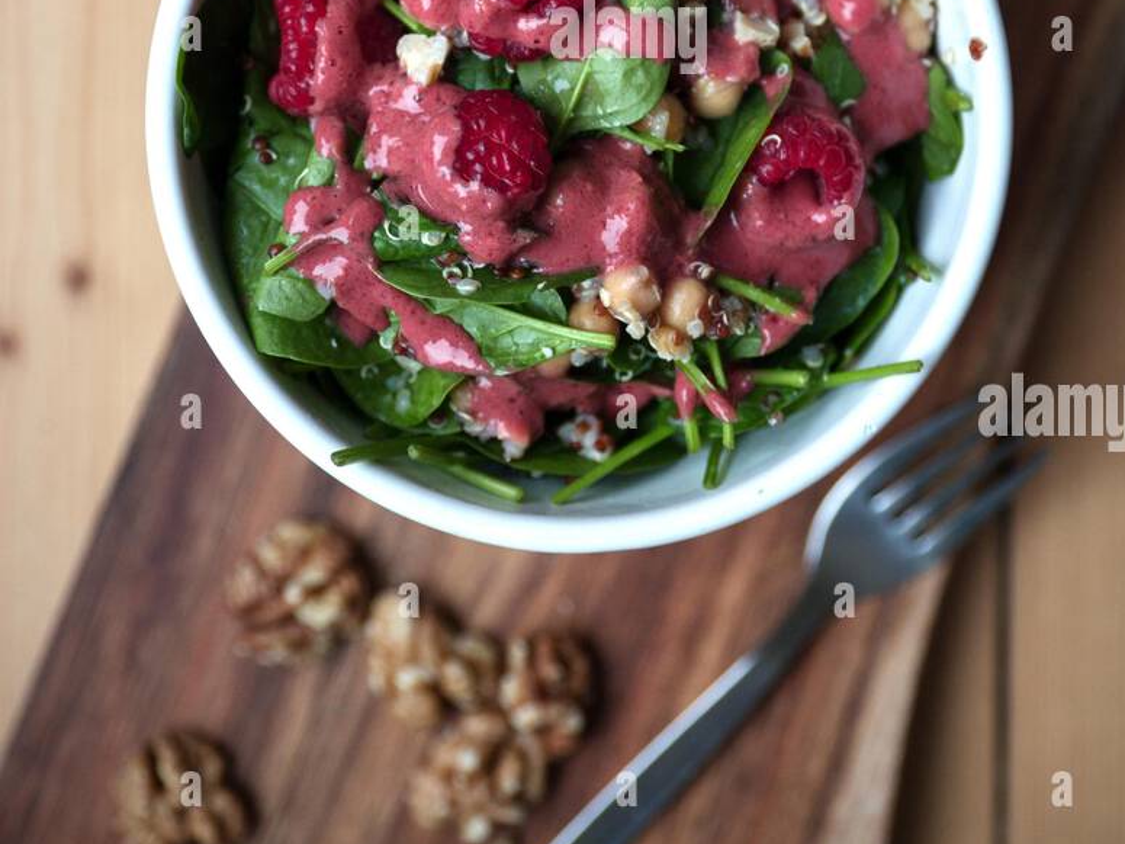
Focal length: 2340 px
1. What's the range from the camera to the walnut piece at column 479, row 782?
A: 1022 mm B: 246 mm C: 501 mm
C
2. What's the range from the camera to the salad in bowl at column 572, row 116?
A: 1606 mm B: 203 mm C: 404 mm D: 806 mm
C
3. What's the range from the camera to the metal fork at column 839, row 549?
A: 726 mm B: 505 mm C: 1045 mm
B
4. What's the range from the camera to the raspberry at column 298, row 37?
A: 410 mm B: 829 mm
A
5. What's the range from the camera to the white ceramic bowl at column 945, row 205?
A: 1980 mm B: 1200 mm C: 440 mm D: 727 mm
C
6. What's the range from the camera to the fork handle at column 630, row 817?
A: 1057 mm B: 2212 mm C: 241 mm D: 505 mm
D
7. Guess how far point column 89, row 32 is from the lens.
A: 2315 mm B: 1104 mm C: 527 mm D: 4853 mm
C
